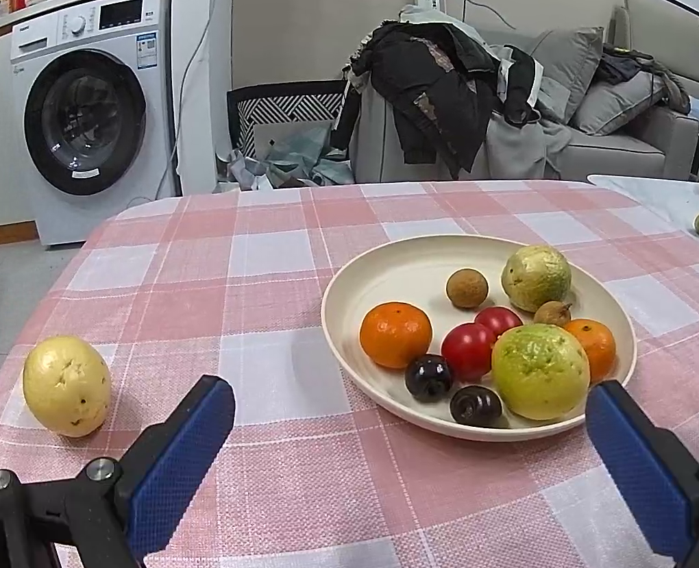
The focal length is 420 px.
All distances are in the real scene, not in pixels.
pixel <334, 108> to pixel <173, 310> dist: 163 cm.
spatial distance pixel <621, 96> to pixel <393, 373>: 163 cm.
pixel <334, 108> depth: 172 cm.
